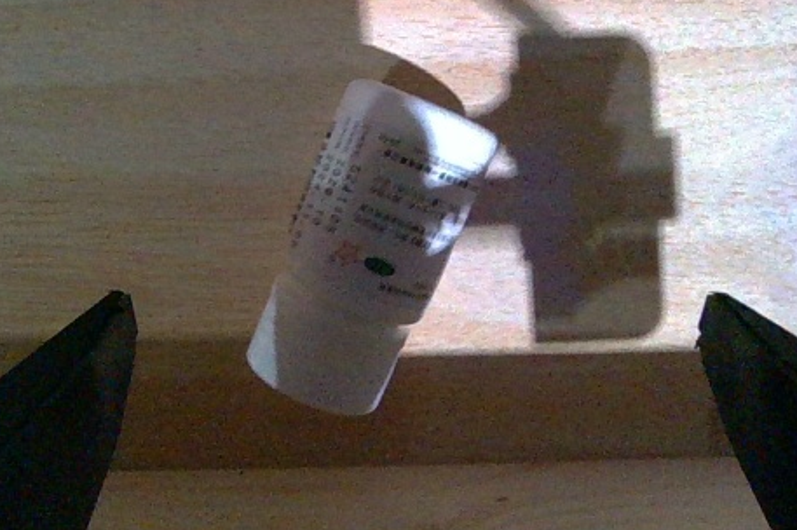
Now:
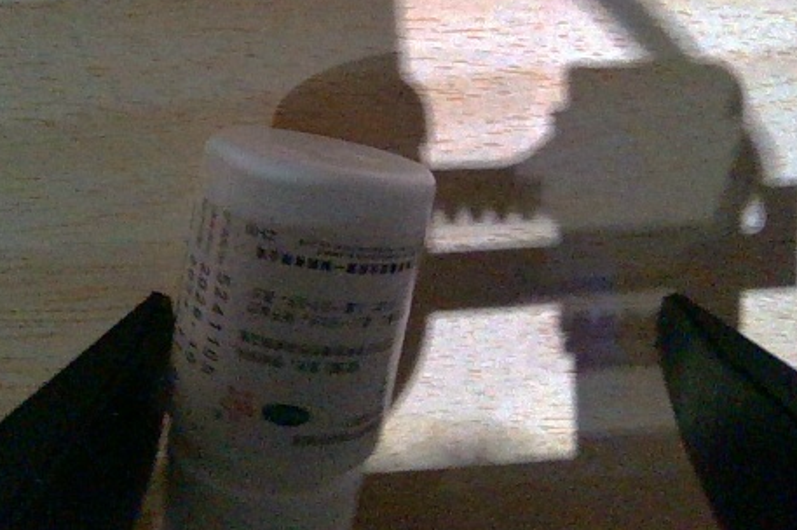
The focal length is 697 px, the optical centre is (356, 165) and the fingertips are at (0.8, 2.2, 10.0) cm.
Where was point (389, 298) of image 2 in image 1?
[460, 203]
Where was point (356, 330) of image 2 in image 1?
[435, 219]
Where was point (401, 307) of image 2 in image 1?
[463, 213]
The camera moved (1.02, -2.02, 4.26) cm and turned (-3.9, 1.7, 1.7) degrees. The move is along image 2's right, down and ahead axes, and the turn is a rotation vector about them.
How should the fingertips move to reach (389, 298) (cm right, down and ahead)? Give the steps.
In image 1: (460, 203)
Lens distortion: small
Without the rotation = (460, 203) rotated by (3.9, -1.7, -1.7) degrees = (439, 153)
Shift in y = 153 - 298 = -145 px
Pixels from centre = 153 - 165 = -12 px
Depth = (focal length · move down - pixels from centre · move ahead) / shift = (697 · (-2.02) - (-12) · 4.26) / (-145) = (-1407.94 - (-51.12)) / (-145) = -1356.82 / (-145) = 9.4 cm
Right of the camera = (x - centre x) · depth / focal length = (389 - 356) · 9.4 / 697 = 0.4 cm
Down from the camera = (y - centre y) · depth / focal length = (298 - 165) · 9.4 / 697 = 1.8 cm
From the fingertips = (right, down, depth) - fingertips = (0.4, 1.8, 9.4) - (0.8, 2.2, 10.0) = (-0.4, -0.4, -0.6) cm
Between the fingers? yes
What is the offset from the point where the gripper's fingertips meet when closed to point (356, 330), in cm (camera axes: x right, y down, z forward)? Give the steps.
In image 1: (435, 219)
Lens distortion: small
Without the rotation = (435, 219) rotated by (3.9, -1.7, -1.7) degrees = (415, 169)
Shift in y = 169 - 330 = -161 px
Pixels from centre = 169 - 165 = 4 px
Depth = (focal length · move down - pixels from centre · move ahead) / shift = (697 · (-2.02) - 4 · 4.26) / (-161) = (-1407.94 - 17.04) / (-161) = -1424.98 / (-161) = 8.9 cm
Right of the camera = (x - centre x) · depth / focal length = (356 - 356) · 8.9 / 697 = 0.0 cm
Down from the camera = (y - centre y) · depth / focal length = (330 - 165) · 8.9 / 697 = 2.1 cm
From the fingertips = (right, down, depth) - fingertips = (0.0, 2.1, 8.9) - (0.8, 2.2, 10.0) = (-0.8, -0.1, -1.1) cm
Between the fingers? yes
